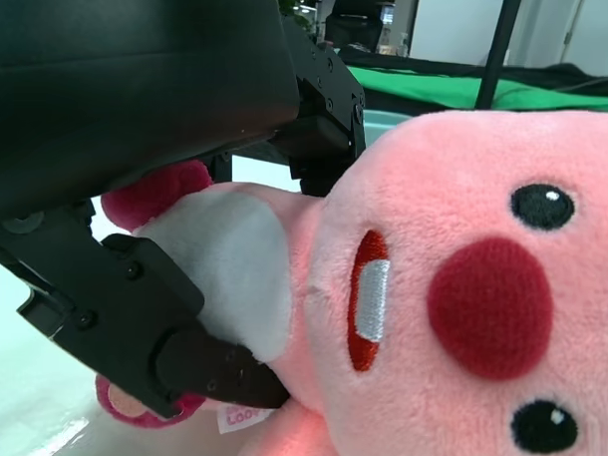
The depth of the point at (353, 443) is 8 cm.
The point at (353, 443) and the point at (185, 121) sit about 7 cm from each other.
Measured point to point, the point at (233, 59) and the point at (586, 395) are 8 cm apart.
